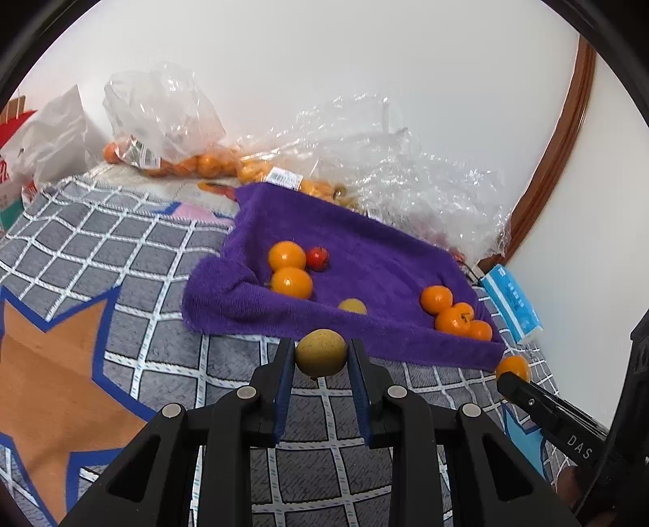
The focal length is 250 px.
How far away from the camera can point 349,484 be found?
11.1 centimetres

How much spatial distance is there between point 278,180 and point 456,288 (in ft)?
1.06

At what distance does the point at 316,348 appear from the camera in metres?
0.11

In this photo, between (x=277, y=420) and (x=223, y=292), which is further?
(x=223, y=292)

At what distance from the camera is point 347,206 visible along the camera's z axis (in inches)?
15.16

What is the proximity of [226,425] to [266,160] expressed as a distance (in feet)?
1.25

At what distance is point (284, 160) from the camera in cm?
35.6

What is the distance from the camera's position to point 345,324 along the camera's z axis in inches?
6.98

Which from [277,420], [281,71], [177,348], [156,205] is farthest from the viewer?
[281,71]

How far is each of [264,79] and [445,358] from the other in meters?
0.49

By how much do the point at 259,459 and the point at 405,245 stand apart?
352 millimetres

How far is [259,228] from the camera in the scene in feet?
0.79

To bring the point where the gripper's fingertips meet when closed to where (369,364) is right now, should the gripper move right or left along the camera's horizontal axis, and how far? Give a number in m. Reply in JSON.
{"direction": "right", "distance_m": 0.020}

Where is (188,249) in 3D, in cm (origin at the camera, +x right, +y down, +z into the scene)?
(-12.0, -3.0, 20.2)

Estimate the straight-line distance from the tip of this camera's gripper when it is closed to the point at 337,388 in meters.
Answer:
0.06

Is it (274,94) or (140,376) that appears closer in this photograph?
(140,376)

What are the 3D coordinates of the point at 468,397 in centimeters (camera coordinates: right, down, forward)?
(15.3, 11.9, 20.6)

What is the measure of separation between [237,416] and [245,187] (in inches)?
11.58

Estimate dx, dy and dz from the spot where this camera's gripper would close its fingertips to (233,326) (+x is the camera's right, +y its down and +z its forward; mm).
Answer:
(-58, -5, 28)

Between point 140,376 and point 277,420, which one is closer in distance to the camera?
point 277,420

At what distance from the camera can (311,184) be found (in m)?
0.36

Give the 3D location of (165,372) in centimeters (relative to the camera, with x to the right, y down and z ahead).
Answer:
(-9.1, 5.3, 11.9)

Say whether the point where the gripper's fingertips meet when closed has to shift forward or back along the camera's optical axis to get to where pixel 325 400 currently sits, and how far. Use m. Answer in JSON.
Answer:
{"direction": "forward", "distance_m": 0.024}

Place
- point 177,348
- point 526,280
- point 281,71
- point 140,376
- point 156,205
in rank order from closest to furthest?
1. point 140,376
2. point 177,348
3. point 156,205
4. point 281,71
5. point 526,280

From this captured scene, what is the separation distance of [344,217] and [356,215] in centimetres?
1.9

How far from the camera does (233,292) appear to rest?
0.15m

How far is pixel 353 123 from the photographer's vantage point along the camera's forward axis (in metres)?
0.34
